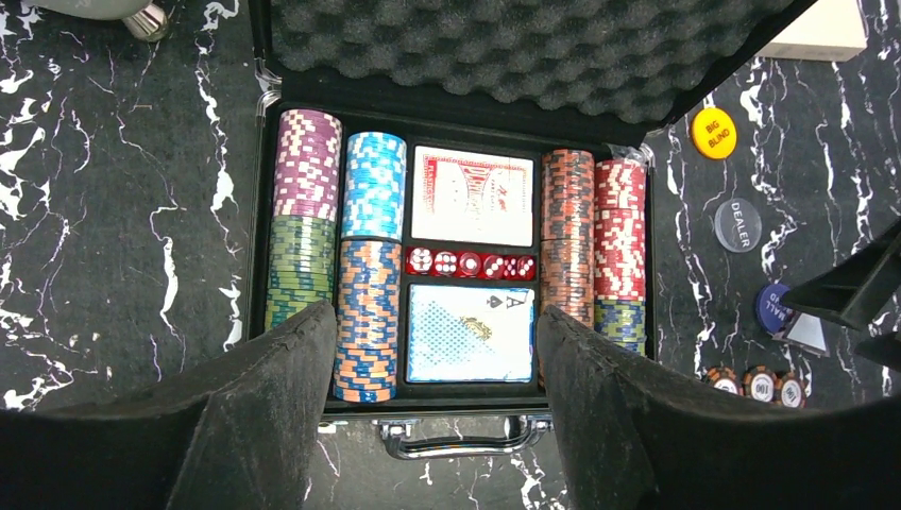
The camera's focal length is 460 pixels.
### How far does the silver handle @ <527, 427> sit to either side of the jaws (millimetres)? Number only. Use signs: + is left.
-68

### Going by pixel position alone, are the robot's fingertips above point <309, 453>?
yes

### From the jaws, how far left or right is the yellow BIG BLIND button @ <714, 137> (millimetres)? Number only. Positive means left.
-255

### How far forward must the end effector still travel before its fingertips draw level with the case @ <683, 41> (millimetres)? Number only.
206

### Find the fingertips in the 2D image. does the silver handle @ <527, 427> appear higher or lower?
lower

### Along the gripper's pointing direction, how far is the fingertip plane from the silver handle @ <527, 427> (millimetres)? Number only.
44

